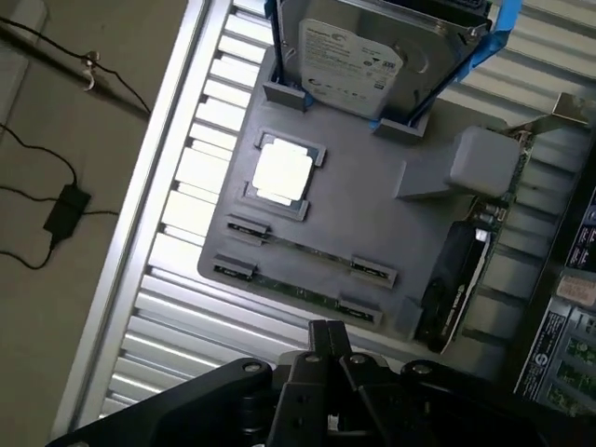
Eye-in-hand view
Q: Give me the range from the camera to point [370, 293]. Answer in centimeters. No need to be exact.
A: ~31 cm.
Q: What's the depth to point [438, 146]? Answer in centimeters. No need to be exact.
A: ~31 cm.
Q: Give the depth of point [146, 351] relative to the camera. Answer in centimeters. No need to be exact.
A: ~33 cm.
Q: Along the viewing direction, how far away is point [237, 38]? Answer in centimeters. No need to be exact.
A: ~32 cm.
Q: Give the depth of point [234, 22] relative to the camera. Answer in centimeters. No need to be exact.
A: ~32 cm.
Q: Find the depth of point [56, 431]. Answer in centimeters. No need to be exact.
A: ~33 cm.
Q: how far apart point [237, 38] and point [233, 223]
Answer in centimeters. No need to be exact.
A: ~16 cm.
